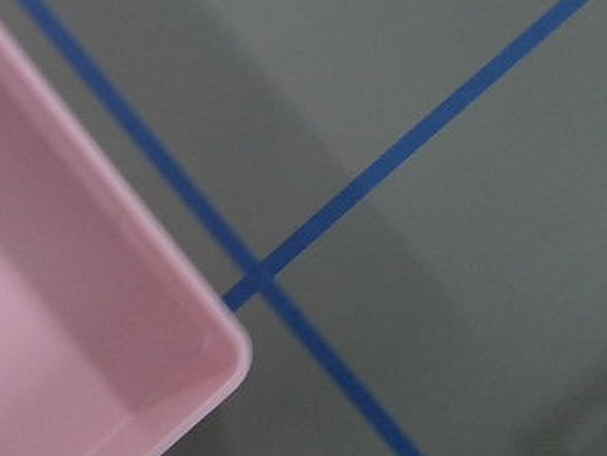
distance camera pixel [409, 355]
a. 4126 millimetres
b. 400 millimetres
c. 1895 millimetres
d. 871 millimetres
b
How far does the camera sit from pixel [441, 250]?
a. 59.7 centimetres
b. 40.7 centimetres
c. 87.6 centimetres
b
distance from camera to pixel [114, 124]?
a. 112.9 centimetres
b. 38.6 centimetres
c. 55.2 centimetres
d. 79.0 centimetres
b
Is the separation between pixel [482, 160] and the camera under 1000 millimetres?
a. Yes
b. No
a
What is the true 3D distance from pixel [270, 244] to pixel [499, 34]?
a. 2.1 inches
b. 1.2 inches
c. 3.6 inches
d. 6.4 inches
d
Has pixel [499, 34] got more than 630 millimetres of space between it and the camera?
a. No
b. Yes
a
